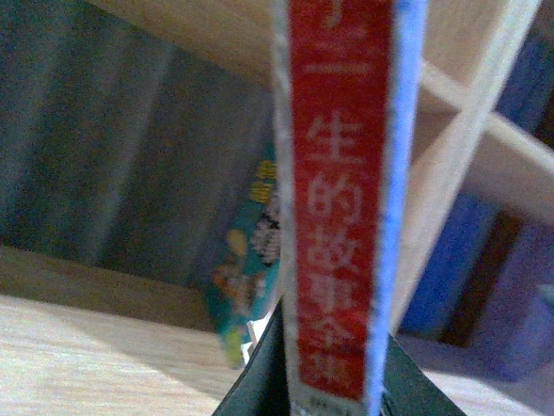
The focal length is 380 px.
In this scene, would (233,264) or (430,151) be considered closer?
(430,151)

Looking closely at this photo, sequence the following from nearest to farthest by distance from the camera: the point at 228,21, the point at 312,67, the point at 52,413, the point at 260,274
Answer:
the point at 312,67, the point at 52,413, the point at 228,21, the point at 260,274

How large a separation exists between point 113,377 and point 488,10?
440 mm

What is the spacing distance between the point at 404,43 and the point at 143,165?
57.4 centimetres

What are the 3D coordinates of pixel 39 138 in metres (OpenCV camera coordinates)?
(-0.325, -0.095, 0.516)

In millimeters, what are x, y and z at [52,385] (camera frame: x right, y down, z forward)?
(-178, 141, 297)

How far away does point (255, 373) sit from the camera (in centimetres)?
6.7

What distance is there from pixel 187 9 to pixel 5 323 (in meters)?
0.34

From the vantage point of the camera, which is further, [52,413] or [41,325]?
[41,325]

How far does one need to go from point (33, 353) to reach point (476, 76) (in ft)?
1.42

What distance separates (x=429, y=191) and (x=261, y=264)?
0.21 m

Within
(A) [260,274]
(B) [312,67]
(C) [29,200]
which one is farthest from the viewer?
(C) [29,200]

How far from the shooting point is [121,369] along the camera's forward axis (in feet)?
1.13

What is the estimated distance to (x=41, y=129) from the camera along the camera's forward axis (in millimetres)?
514

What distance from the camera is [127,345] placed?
0.38 metres

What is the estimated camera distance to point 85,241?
566 millimetres

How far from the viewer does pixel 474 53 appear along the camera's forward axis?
0.967ft

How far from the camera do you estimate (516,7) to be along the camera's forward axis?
28.9 cm

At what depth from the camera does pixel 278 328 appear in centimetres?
7.8

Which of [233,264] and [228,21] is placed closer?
[228,21]

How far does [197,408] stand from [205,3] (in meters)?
0.35

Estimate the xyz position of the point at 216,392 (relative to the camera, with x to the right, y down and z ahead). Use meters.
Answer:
(-0.058, 0.178, 0.360)

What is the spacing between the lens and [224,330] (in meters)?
0.46
